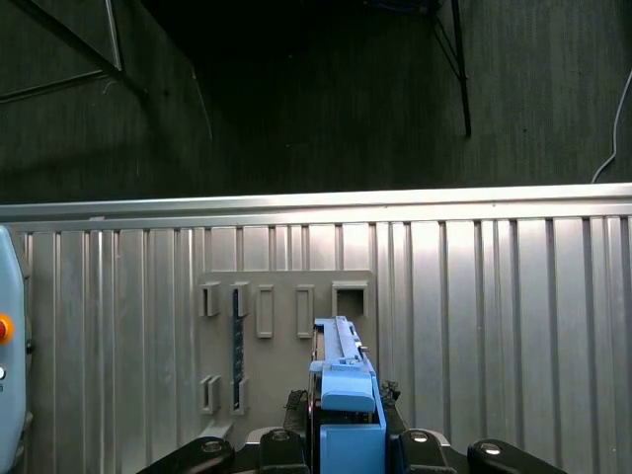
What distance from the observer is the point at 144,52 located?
135.6cm

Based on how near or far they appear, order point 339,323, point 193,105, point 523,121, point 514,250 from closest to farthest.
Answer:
1. point 339,323
2. point 514,250
3. point 523,121
4. point 193,105

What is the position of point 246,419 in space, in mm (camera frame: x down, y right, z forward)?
(207, -81, 454)

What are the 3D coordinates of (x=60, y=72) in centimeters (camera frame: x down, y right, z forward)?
(-60.8, -91.8, 139.1)

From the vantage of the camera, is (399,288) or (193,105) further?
(193,105)

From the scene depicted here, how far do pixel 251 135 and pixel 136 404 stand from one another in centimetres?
99.6

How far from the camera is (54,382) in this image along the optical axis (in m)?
0.488

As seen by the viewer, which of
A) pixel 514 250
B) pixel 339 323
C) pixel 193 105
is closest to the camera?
pixel 339 323

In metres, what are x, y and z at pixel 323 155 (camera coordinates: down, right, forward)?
(-0.280, 0.025, 1.275)

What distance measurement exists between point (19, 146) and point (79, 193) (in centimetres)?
28.8

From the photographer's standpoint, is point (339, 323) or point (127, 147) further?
point (127, 147)

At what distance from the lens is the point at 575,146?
1.198 m

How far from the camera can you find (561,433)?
16.96 inches

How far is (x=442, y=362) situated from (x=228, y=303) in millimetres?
256

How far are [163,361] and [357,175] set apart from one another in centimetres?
92.2

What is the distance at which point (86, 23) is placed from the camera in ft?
4.523

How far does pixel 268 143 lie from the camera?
4.256 feet

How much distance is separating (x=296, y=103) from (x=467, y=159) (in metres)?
0.581

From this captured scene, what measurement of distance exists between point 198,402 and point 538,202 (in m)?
0.460

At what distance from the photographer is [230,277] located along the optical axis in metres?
0.461

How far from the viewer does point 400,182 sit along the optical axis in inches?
49.02

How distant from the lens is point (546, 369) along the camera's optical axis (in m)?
0.434

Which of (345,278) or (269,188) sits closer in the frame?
(345,278)
